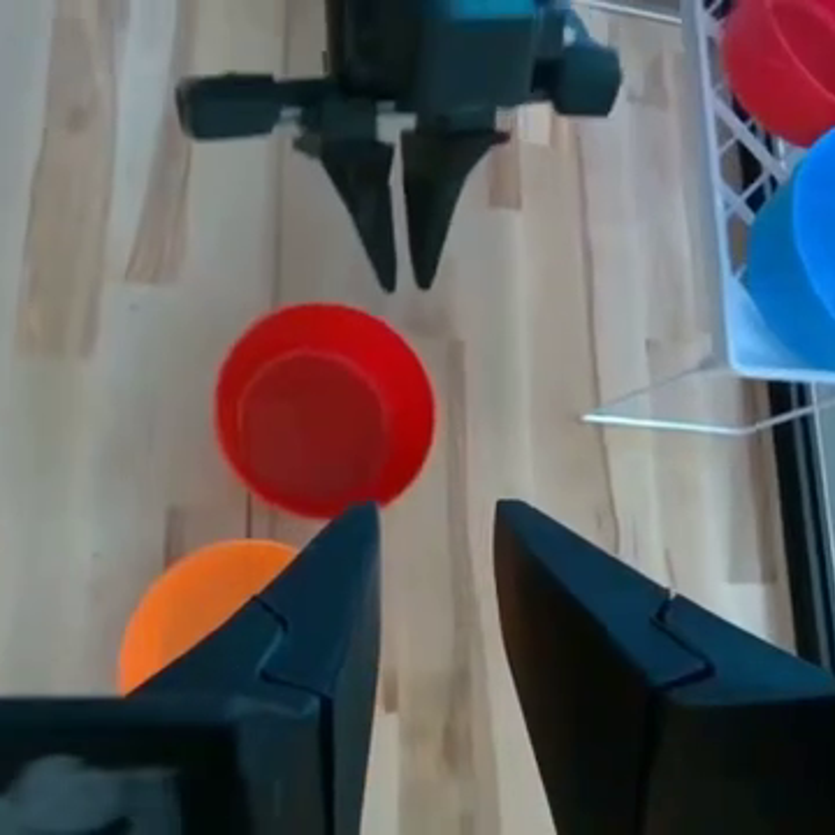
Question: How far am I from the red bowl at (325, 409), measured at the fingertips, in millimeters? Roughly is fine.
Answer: 341 mm

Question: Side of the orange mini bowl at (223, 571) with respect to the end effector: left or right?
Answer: Left

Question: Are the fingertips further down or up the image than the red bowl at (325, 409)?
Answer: Down

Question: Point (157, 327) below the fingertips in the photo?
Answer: No

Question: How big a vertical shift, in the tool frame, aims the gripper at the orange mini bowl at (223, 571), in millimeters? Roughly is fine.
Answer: Down by 156 mm

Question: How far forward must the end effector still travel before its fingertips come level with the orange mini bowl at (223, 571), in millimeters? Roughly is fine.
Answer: 239 mm

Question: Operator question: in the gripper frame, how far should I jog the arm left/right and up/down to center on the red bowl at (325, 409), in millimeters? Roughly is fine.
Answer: Left by 44 mm, then down by 99 mm

